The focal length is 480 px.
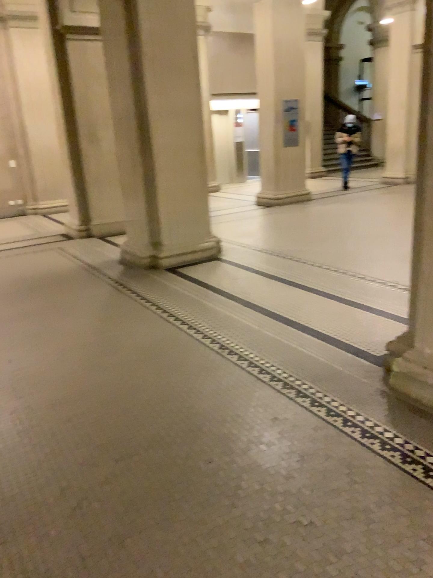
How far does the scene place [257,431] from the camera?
255 cm

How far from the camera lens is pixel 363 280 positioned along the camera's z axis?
15.7ft

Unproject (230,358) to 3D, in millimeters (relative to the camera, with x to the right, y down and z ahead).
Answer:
(102, 537, 3398)

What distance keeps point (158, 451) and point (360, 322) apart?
207cm

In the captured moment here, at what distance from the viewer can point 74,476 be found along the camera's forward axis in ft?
7.51

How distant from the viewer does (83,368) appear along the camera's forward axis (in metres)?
3.40

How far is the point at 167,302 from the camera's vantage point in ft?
15.2

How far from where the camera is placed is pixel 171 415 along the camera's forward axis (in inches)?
108

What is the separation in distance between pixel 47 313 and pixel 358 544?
3.48 meters

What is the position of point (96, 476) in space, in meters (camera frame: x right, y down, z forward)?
(-0.56, 0.91, 2.28)

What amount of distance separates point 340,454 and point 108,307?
9.36ft

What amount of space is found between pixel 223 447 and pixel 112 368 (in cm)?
122

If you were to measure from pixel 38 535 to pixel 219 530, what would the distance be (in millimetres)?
734

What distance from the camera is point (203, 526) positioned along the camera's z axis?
1952 mm

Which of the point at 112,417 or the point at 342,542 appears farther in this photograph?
the point at 112,417

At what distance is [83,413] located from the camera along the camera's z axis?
282 cm

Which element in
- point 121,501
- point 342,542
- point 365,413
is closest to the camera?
point 342,542

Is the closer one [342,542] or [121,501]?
[342,542]

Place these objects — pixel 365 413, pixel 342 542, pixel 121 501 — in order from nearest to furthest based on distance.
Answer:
1. pixel 342 542
2. pixel 121 501
3. pixel 365 413

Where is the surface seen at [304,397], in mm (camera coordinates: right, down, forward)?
(524, 675, 2842)

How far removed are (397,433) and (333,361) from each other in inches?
33.9

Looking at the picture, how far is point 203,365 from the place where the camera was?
3326 mm
